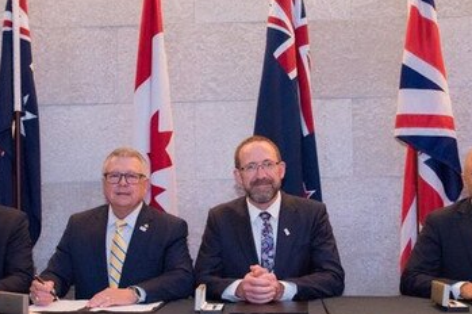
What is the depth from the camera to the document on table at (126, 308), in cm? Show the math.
Edge pixels: (89, 311), (164, 304)
Real span parallel to the image plane ≈ 29.7 cm
Apparent span = √((164 − 89)² + (311 − 304)²) = 75 px
Focal length ≈ 790 px
Depth = focal length × real span ÷ apparent span = 790 × 29.7 ÷ 75 = 312.8 cm
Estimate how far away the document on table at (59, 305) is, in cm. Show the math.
Edge pixels: (30, 306), (86, 306)
Real span parallel to the image plane ≈ 22.9 cm
Apparent span = 86 − 30 = 56 px
Depth = focal length × real span ÷ apparent span = 790 × 22.9 ÷ 56 = 323.1 cm
